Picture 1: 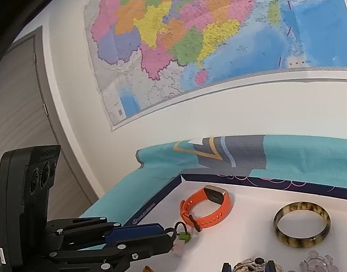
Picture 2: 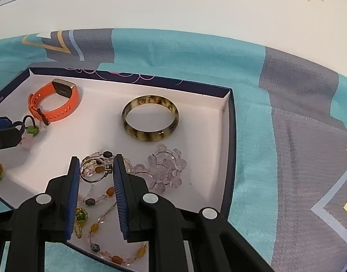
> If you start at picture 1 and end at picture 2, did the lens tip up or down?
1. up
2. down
2.
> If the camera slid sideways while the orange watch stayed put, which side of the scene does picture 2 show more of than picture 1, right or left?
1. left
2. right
2.
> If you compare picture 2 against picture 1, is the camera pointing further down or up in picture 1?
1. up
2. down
1.
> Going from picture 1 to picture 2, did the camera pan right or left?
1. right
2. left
1.
